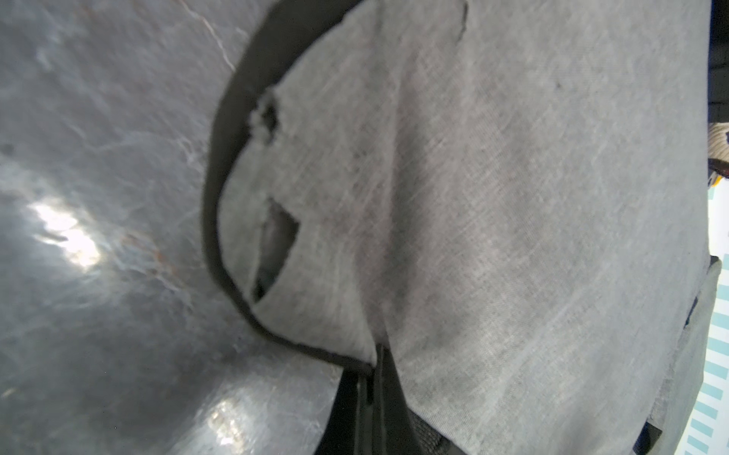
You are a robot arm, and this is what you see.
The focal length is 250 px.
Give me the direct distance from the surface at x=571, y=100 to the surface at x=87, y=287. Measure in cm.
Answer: around 14.9 cm
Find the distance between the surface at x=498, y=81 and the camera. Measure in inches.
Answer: around 2.8 in
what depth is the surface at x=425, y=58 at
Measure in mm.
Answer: around 64 mm
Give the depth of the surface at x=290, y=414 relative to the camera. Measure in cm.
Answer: around 9.6 cm
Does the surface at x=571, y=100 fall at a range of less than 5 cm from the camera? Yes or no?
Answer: no
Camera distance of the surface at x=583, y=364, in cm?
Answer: around 14.0 cm
